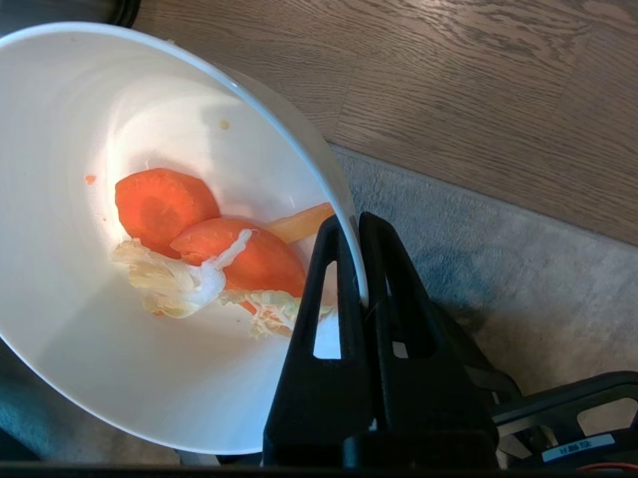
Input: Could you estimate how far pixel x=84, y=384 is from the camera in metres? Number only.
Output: 0.135
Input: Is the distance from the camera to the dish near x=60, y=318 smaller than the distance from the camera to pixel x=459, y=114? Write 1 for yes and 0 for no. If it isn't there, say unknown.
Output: 1
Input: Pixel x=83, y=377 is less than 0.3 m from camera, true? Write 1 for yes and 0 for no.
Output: 1
